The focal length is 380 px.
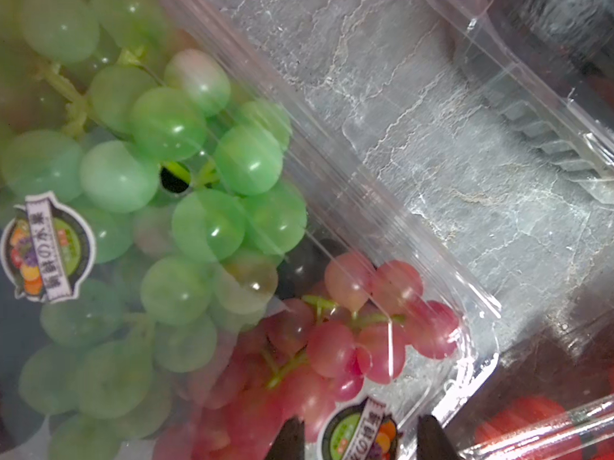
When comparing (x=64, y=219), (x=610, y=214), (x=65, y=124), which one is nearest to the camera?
(x=64, y=219)

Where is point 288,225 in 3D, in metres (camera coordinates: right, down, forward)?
(-0.004, -0.001, 0.114)

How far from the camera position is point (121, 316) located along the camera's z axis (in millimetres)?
116

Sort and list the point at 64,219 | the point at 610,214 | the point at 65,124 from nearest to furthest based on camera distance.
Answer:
the point at 64,219 → the point at 65,124 → the point at 610,214

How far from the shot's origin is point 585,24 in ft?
0.353

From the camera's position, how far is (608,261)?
18.0 centimetres

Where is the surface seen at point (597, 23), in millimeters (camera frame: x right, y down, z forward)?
(90, -60, 105)

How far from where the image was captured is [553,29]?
116mm

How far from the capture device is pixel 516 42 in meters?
0.122

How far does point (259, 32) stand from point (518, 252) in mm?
166

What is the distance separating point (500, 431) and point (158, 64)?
17.2 cm

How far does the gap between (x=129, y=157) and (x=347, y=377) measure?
0.307 ft

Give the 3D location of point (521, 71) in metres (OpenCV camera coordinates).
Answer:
(0.077, -0.054, 0.126)

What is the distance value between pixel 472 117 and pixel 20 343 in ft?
0.639

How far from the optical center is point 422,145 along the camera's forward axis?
18.6 cm

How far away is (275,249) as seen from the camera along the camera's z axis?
11.5cm

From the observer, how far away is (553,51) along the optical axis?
11.8 centimetres

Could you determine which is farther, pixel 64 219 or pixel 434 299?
pixel 434 299

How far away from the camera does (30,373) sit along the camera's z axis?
118 millimetres

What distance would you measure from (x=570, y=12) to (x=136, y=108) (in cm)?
13.1

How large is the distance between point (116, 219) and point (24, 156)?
0.98 inches

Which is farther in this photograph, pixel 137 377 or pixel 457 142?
pixel 457 142

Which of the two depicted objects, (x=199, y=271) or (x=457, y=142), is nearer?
(x=199, y=271)
